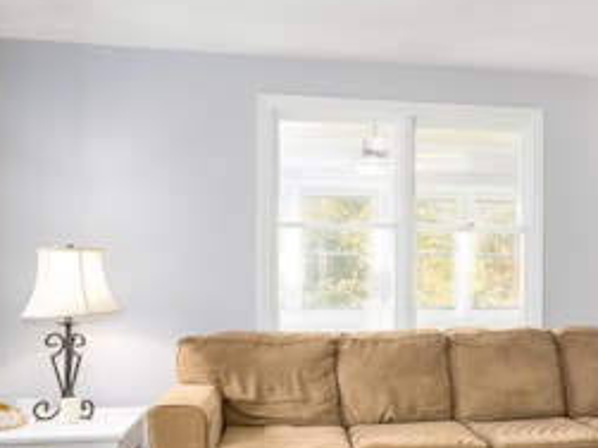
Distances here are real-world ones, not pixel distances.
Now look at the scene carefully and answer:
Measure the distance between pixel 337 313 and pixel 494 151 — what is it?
1282mm

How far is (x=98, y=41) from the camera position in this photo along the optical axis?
392 centimetres

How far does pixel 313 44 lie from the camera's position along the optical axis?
3.74 m

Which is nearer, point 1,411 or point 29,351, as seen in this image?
point 1,411

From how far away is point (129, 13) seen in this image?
11.5 ft

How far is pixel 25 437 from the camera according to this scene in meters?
2.90

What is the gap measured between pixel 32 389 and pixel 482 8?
2.80 metres

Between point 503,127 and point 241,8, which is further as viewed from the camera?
point 503,127

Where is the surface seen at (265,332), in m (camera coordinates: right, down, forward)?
(-0.15, 0.54, 3.58)

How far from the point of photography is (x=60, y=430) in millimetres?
3030

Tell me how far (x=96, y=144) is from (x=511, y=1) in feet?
6.99

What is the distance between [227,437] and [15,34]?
2222 mm

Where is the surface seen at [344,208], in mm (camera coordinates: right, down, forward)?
(264, -75, 3967)

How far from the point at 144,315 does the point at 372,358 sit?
121 cm

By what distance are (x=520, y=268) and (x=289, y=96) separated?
1.58m

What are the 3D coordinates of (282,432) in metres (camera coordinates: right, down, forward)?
(-0.06, 0.91, 3.12)

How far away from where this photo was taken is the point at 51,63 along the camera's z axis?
393cm

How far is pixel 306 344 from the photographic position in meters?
3.44

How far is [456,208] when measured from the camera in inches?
157

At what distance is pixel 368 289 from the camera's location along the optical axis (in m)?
3.94
